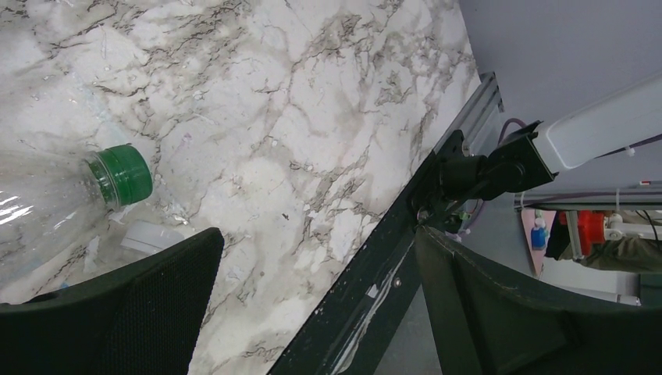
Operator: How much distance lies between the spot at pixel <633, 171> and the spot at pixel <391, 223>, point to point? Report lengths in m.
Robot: 0.534 m
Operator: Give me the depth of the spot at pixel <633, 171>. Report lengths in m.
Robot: 0.624 m
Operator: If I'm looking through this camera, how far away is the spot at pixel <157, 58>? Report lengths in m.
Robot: 0.227 m
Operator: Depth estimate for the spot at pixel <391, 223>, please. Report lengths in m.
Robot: 0.419 m
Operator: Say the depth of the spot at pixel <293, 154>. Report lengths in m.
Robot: 0.311 m
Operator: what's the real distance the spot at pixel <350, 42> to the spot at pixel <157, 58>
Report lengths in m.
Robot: 0.215 m
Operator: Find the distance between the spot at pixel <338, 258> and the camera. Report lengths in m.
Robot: 0.350 m
